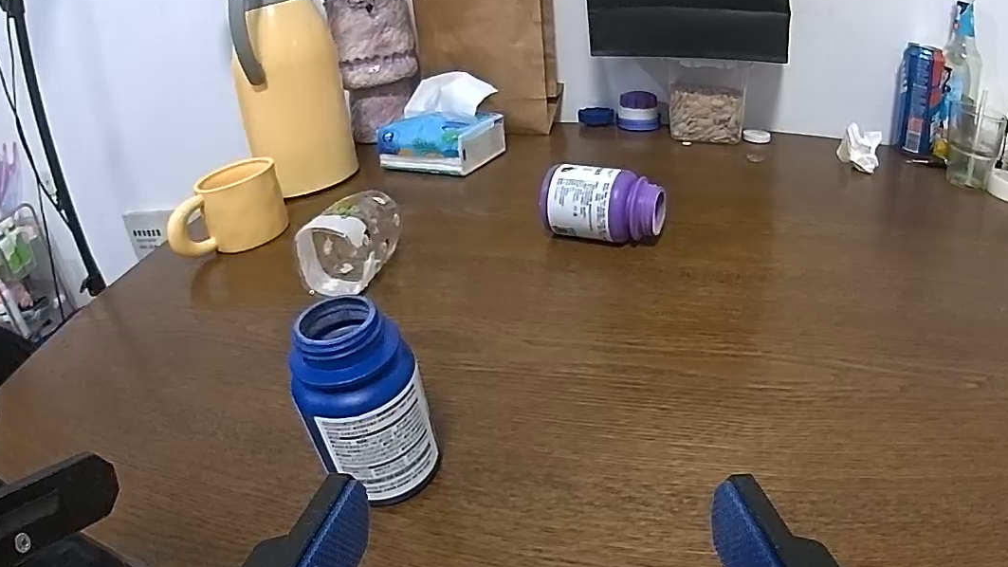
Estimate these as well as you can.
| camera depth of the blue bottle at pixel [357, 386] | 24.6 cm |
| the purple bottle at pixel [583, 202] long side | 10.3 cm |
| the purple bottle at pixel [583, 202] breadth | 6.1 cm |
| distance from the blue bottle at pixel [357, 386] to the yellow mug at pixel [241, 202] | 39.7 cm |
